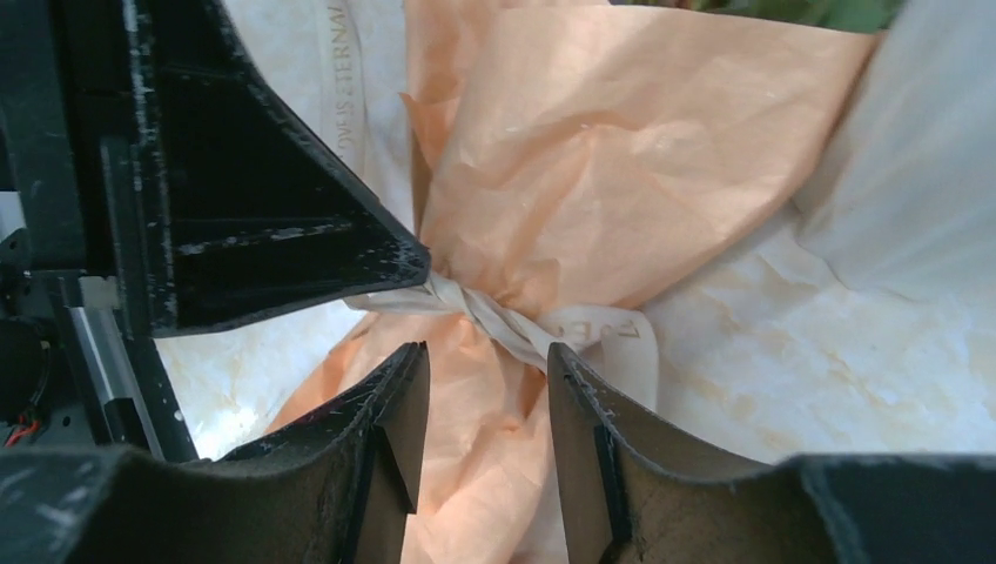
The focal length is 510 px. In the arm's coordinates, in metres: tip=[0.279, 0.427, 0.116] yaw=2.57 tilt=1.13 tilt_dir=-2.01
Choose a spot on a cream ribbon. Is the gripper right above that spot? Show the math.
Cream ribbon: at (583, 326)
Going straight down, the gripper lands at: (519, 367)
Offset right in the image ≈ 0.025 m
Offset up in the image ≈ 0.013 m
Image right, in the arm's axes = (cos(yaw), sin(yaw)) = (cos(2.57), sin(2.57)) = (-0.841, 0.541)
Image up, in the arm's axes = (-sin(yaw), cos(yaw)) = (-0.541, -0.841)
Move = offset right · image right + offset up · image up = 0.025 · (-0.841, 0.541) + 0.013 · (-0.541, -0.841) = (-0.028, 0.003) m
Goal = tip + move = (0.279, 0.427) + (-0.028, 0.003) = (0.251, 0.430) m
Length of the move = √((-0.028)² + 0.003²) = 0.028 m
Lined up (within 0.02 m)? 0.028 ≥ 0.02, so no
